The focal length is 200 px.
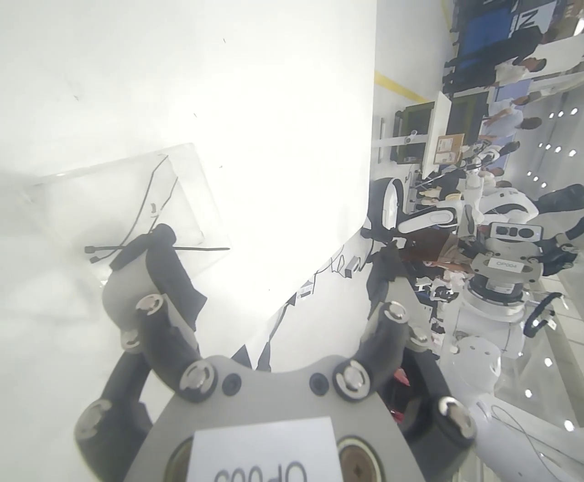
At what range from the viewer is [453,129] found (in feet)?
7.23

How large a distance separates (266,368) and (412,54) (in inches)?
154.63

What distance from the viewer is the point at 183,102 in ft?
0.57

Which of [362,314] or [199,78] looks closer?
[199,78]

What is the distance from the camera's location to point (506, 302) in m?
0.32

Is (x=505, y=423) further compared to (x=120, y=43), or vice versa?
(x=505, y=423)

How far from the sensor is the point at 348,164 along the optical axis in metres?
0.43

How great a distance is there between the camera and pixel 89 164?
136mm

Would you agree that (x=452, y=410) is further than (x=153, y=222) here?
No

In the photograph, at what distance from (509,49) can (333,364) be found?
19.871 ft

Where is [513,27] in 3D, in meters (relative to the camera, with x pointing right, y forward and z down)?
(3.875, 3.379, -3.534)

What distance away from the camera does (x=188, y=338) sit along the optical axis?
74 mm

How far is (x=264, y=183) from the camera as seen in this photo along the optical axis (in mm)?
260

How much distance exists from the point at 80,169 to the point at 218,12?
180 mm

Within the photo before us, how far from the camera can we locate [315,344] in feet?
6.78

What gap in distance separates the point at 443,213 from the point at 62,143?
8.961 feet

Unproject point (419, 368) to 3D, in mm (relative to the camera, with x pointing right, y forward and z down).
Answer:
(49, 73, 46)

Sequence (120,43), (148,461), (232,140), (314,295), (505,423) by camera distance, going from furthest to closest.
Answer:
(314,295) > (505,423) > (232,140) > (120,43) > (148,461)

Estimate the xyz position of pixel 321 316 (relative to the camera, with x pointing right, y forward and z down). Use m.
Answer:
(0.412, 2.060, 0.781)

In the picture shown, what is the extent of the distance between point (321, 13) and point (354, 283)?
8.849ft

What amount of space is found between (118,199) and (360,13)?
1.652 feet

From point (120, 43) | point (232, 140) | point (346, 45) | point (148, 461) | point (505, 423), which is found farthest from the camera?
point (505, 423)

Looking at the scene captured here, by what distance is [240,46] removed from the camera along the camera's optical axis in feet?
0.67
